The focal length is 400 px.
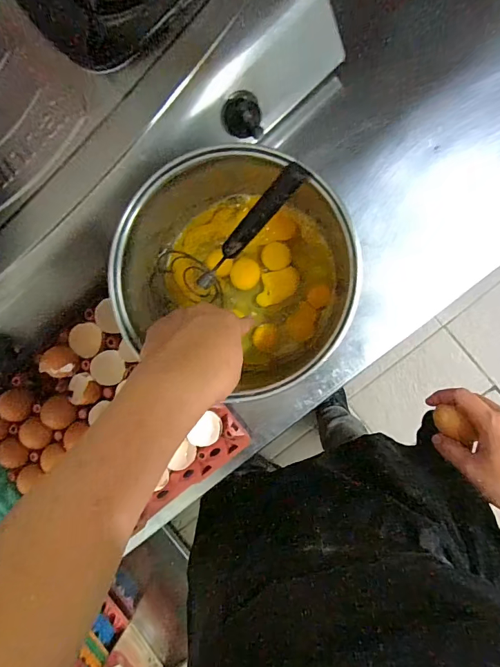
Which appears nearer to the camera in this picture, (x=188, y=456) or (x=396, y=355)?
(x=188, y=456)

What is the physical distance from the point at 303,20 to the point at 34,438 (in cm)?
58.7

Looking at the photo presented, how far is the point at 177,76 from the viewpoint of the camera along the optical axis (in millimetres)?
434

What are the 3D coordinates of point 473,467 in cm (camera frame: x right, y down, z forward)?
(23.2, 14.0, 41.9)

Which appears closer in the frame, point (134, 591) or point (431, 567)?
point (431, 567)

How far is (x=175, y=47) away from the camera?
0.424 meters

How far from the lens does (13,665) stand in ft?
0.779

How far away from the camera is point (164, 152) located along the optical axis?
47.1 centimetres

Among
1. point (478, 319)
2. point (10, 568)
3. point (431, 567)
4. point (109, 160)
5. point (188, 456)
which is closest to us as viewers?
point (10, 568)

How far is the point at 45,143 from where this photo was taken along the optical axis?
1.454ft

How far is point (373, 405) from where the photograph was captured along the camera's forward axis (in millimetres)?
1300

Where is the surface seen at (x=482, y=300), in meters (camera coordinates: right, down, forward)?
(0.722, -0.102, 1.252)

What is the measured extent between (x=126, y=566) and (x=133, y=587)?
72 mm

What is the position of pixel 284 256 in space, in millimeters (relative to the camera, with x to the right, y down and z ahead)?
(43, -96, 503)

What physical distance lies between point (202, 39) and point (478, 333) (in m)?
1.189

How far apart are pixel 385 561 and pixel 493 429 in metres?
0.174

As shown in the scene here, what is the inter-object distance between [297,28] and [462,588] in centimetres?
58.2

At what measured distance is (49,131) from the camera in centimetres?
44.2

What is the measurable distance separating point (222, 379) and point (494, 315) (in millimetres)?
1219

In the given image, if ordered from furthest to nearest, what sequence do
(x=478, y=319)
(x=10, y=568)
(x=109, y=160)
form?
(x=478, y=319) → (x=109, y=160) → (x=10, y=568)

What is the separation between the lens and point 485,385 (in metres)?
1.263

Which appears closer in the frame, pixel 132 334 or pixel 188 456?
pixel 132 334

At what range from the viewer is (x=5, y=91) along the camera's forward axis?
0.447 meters
